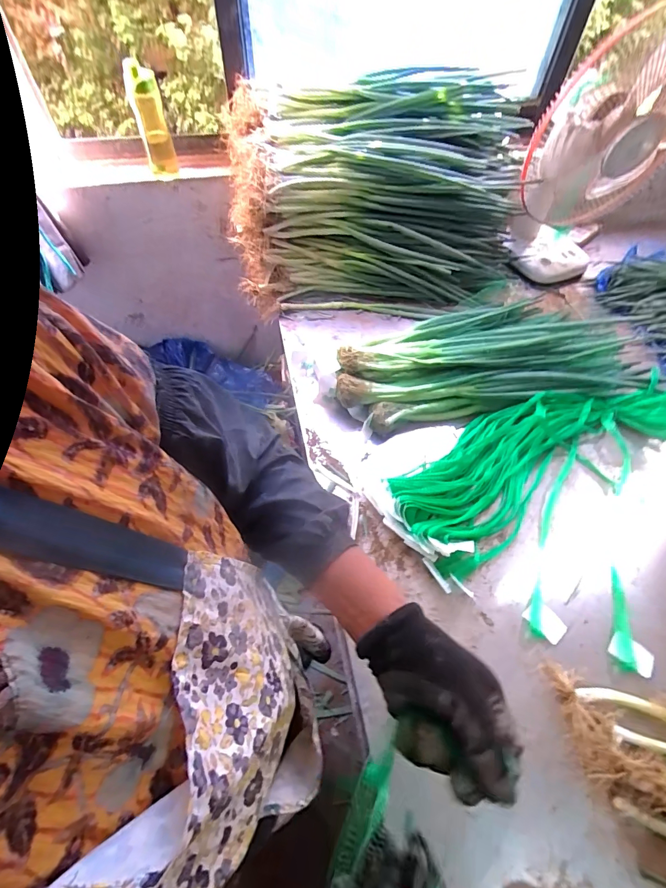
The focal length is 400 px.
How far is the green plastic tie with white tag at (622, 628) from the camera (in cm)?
64.8
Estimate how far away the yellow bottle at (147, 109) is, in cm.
92.7
